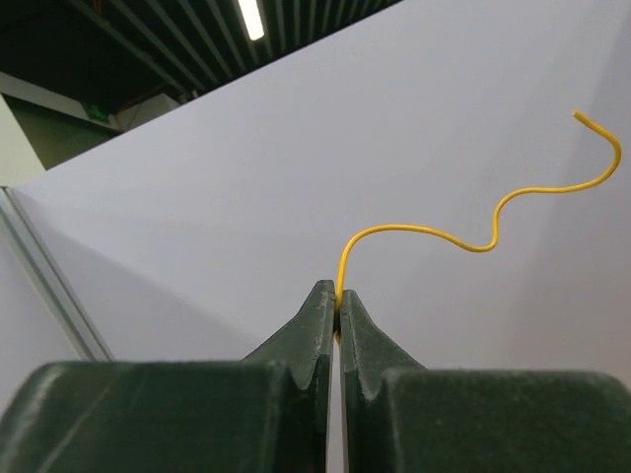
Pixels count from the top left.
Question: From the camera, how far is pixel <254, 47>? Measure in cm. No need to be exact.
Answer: 318 centimeters

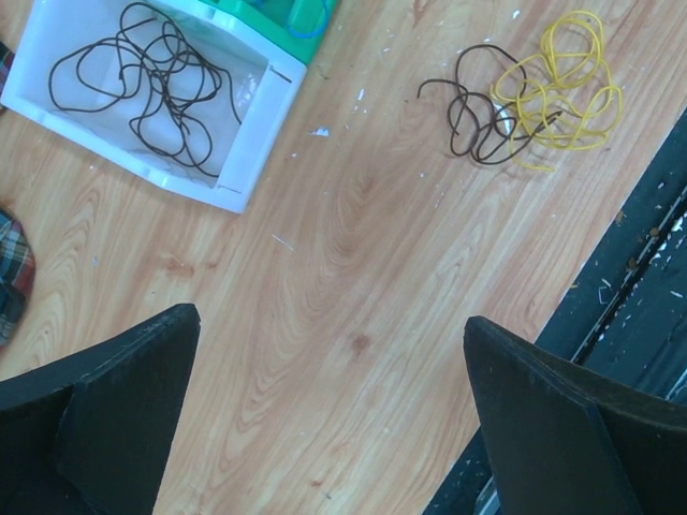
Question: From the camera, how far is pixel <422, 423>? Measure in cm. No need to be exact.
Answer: 38 centimeters

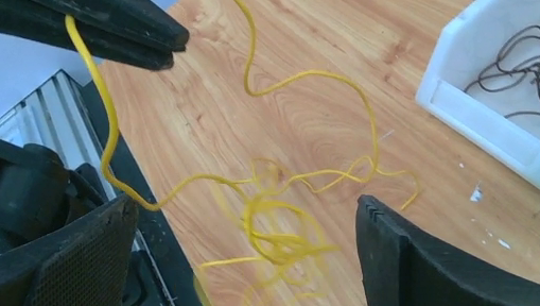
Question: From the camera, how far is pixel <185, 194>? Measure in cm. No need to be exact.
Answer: 47 centimeters

